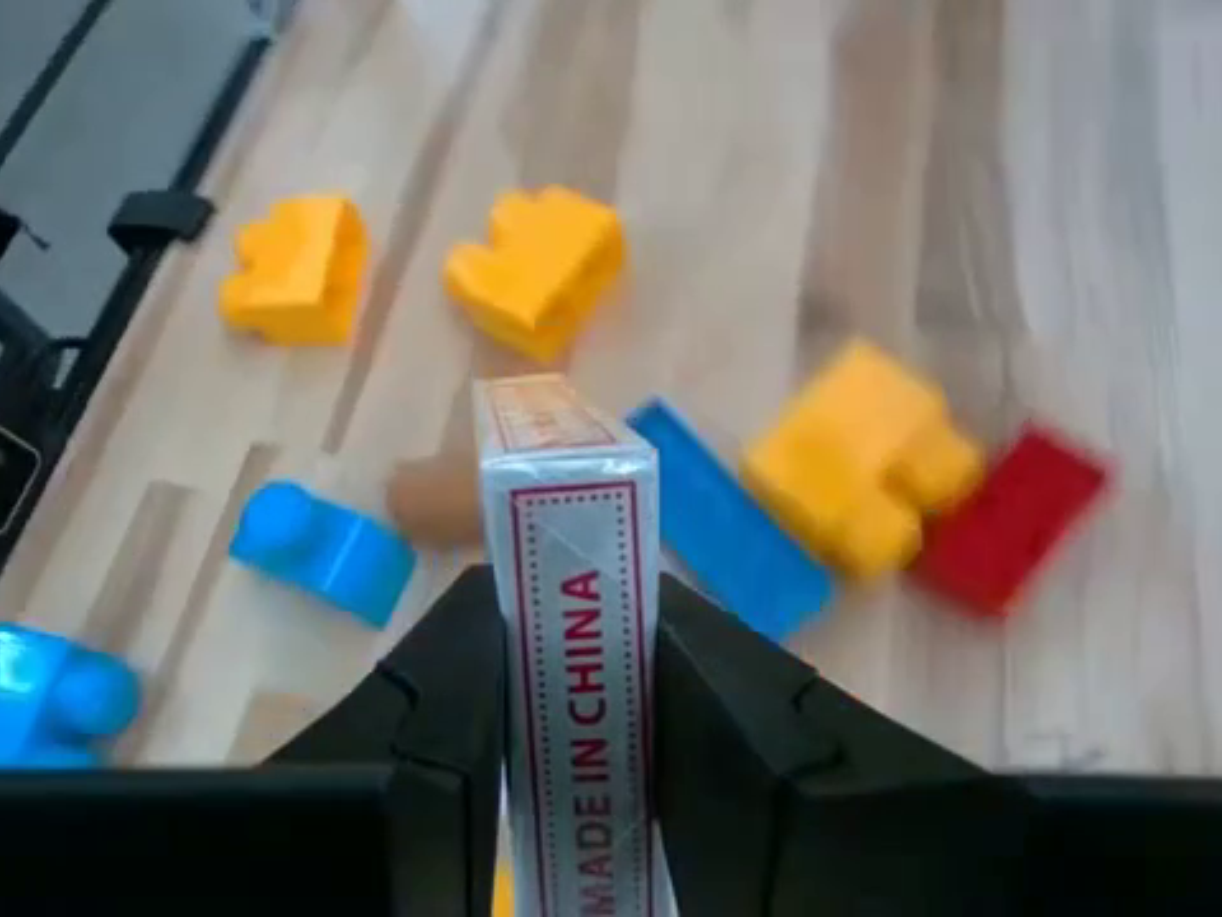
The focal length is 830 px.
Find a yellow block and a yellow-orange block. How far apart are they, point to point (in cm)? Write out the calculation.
Yellow block: at (864, 462), depth: about 27.1 cm
Yellow-orange block: at (530, 281), depth: about 33.7 cm
Gap in the image plane: about 13.0 cm
Depth gap = 33.7 - 27.1 = 6.6 cm
Total distance = sqrt(gap in the image plane^2 + depth gap^2) = sqrt(13.0^2 + 6.6^2) = 14.6 cm
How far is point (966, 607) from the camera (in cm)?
26.8
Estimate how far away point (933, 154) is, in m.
0.36
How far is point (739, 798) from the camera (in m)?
0.07
